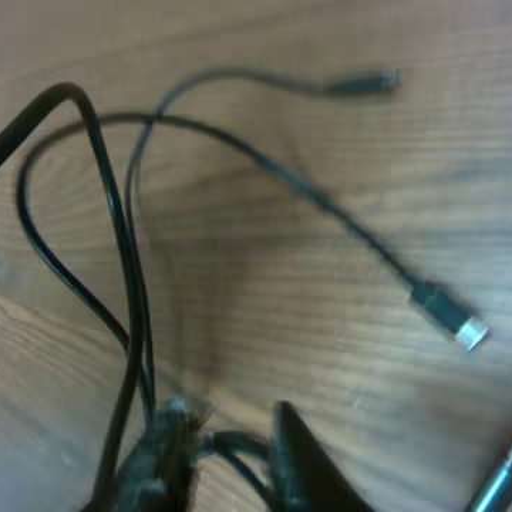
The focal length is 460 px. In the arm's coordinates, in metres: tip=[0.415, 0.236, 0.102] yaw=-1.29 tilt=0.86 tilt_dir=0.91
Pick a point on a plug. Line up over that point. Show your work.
Plug: pixel (452, 317)
Going straight down, the gripper lands at: (396, 396)
Offset right in the picture ≈ 0.024 m
Offset up in the picture ≈ 0.029 m
Picture right, in the arm's axes = (cos(yaw), sin(yaw)) = (cos(-1.29), sin(-1.29)) = (0.277, -0.961)
Picture up, in the arm's axes = (-sin(yaw), cos(yaw)) = (0.961, 0.277)
Move = offset right × picture right + offset up × picture up = 0.024 × (0.277, -0.961) + 0.029 × (0.961, 0.277) = (0.035, -0.015) m
Goal = tip + move = (0.415, 0.236) + (0.035, -0.015) = (0.450, 0.221) m
Distance to move = √(0.035² + (-0.015)²) = 0.038 m
Lined up before the move (within 0.02 m)? 0.038 ≥ 0.02, so no
